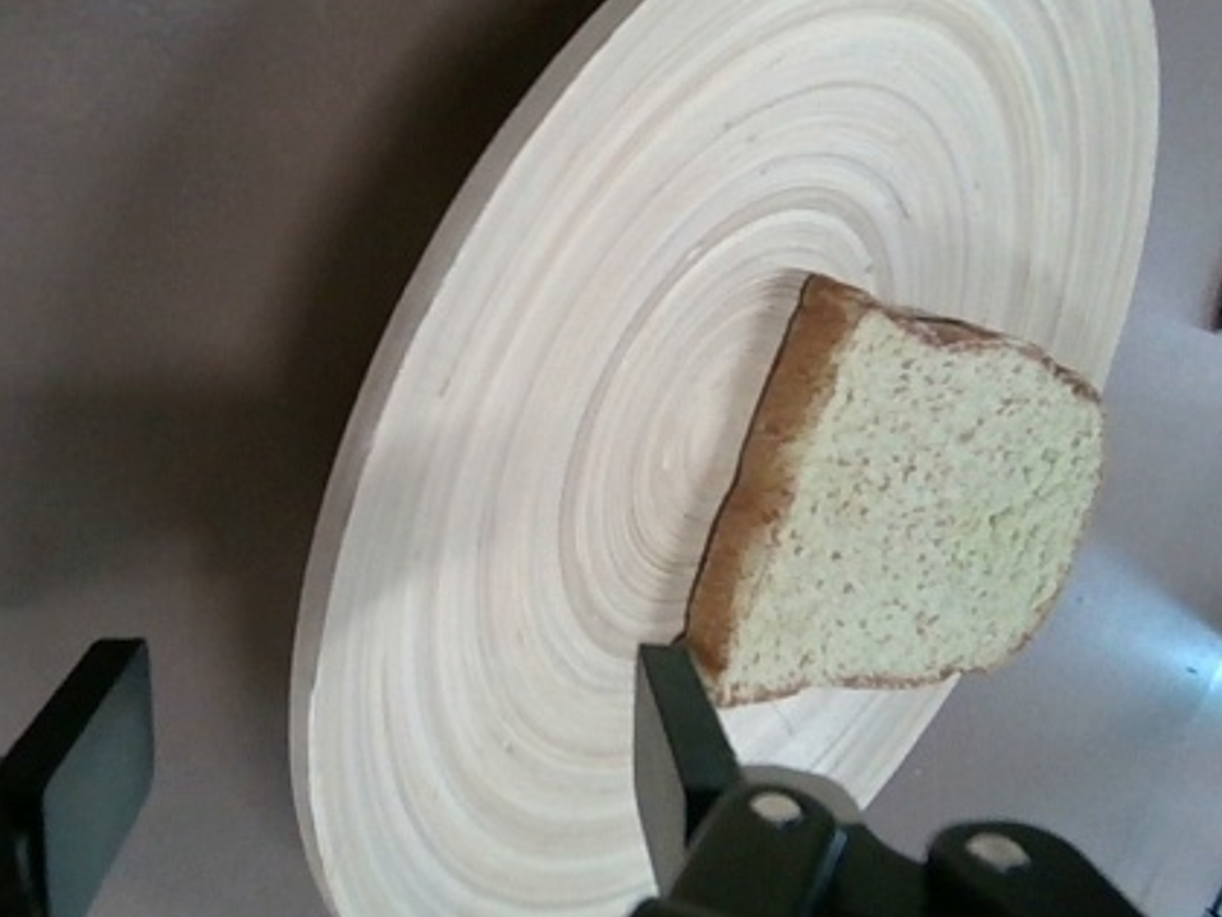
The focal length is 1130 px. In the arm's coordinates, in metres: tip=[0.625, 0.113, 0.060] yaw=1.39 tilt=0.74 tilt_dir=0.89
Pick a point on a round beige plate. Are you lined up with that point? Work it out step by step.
Round beige plate: pixel (874, 77)
Spot straight below the gripper: (290, 635)
Gap right in the image ≈ 0.178 m
Gap up in the image ≈ 0.062 m
Image right, in the arm's axes = (cos(yaw), sin(yaw)) = (cos(1.39), sin(1.39)) = (0.180, 0.984)
Image up, in the arm's axes = (-sin(yaw), cos(yaw)) = (-0.984, 0.180)
Move = gap right * image right + gap up * image up = 0.178 * (0.180, 0.984) + 0.062 * (-0.984, 0.180) = (-0.029, 0.186) m
Goal = tip + move = (0.625, 0.113) + (-0.029, 0.186) = (0.596, 0.299) m
Length of the move = sqrt((-0.029)^2 + 0.186^2) = 0.188 m
Lined up (within 0.02 m)? 0.188 >= 0.02, so no
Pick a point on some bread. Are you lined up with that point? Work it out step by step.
Bread: pixel (894, 540)
Spot straight below the gripper: (290, 635)
Gap right in the image ≈ 0.195 m
Gap up in the image ≈ -0.071 m, after correcting for the viewing angle (in raw pixels, the point is above the landing spot)
Image right, in the arm's axes = (cos(yaw), sin(yaw)) = (cos(1.39), sin(1.39)) = (0.180, 0.984)
Image up, in the arm's axes = (-sin(yaw), cos(yaw)) = (-0.984, 0.180)
Move = gap right * image right + gap up * image up = 0.195 * (0.180, 0.984) + (-0.071) * (-0.984, 0.180) = (0.105, 0.179) m
Goal = tip + move = (0.625, 0.113) + (0.105, 0.179) = (0.730, 0.292) m
Length of the move = sqrt(0.105^2 + 0.179^2) = 0.208 m
Lined up (within 0.02 m)? 0.208 >= 0.02, so no
